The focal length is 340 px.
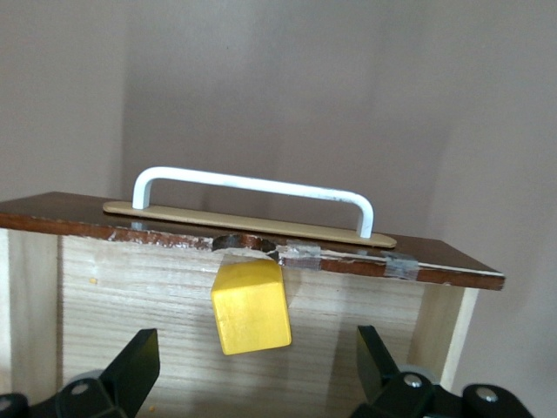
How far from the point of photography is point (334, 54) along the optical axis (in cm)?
34.2

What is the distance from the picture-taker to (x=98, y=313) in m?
0.28

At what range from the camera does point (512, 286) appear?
41.7 centimetres

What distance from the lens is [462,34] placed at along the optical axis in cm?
34.1

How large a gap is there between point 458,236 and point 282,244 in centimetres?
28.4

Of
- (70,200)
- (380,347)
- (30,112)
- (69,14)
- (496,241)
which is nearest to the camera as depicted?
(380,347)

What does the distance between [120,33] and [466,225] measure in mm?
429

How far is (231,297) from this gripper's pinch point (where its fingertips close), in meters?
0.06

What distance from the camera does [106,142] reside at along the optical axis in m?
0.36

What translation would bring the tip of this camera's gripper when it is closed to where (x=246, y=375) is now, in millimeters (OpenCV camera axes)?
(-19, 85, 129)

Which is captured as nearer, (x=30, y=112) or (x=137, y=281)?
(x=137, y=281)

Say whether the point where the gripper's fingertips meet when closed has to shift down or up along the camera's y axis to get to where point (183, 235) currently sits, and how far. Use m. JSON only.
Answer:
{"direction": "up", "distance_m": 0.045}

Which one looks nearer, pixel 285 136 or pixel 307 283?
pixel 307 283

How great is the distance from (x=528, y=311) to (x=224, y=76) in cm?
46.8

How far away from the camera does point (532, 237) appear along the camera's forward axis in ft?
1.32

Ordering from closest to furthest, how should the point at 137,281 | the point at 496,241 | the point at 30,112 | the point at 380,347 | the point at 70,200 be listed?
the point at 380,347
the point at 70,200
the point at 137,281
the point at 30,112
the point at 496,241

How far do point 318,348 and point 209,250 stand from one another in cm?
15.1

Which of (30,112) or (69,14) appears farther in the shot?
(30,112)

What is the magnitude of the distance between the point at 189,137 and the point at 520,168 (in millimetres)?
372

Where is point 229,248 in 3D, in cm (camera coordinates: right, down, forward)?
(-3.2, 2.4, 21.3)

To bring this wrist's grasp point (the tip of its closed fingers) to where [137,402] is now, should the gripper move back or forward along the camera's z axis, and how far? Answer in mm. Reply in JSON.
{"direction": "back", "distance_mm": 37}

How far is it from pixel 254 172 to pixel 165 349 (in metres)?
0.19

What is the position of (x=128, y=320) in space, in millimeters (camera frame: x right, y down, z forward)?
(-126, 91, 277)

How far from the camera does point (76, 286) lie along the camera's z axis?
10.59 inches

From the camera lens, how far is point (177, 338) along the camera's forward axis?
28.2 centimetres

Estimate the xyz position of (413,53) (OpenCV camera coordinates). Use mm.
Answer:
(137, -161, 344)

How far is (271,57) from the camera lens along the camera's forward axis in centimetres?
34.1
